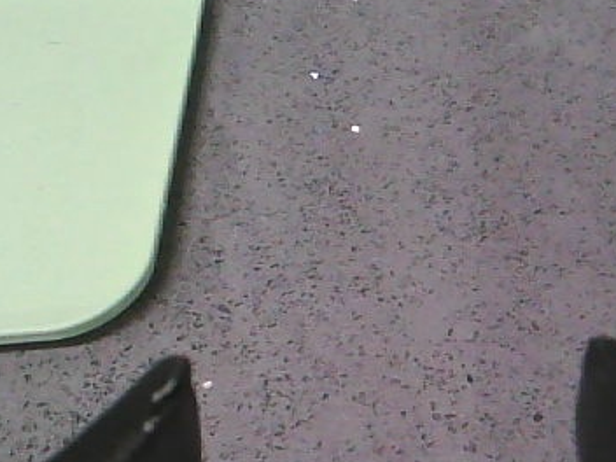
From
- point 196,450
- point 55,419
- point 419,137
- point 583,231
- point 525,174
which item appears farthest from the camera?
point 419,137

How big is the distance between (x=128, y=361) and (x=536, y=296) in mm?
154

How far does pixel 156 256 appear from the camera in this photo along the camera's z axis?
359mm

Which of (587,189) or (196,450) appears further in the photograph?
(587,189)

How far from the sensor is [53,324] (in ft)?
1.07

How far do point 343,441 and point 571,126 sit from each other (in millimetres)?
181

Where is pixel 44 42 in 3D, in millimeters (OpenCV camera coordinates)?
(-141, -102, 475)

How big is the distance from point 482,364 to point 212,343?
10.0 centimetres

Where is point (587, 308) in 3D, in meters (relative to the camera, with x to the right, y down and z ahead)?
(0.104, 0.029, 0.316)

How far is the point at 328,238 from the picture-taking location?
0.36 m

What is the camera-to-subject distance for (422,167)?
14.88 inches

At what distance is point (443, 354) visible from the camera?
0.31m

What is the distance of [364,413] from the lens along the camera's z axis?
0.990 feet

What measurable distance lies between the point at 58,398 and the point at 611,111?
0.863ft

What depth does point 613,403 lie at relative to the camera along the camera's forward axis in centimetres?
9.7

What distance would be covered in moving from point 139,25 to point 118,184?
0.406ft

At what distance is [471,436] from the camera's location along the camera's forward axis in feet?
0.95

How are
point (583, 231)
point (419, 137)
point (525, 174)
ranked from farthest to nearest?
point (419, 137), point (525, 174), point (583, 231)

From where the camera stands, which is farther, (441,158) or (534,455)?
(441,158)

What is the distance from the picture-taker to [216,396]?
31.5 centimetres

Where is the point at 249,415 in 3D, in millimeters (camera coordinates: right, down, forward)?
(-20, 64, 308)

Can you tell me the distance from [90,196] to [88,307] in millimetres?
65

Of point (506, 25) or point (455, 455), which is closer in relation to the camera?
point (455, 455)
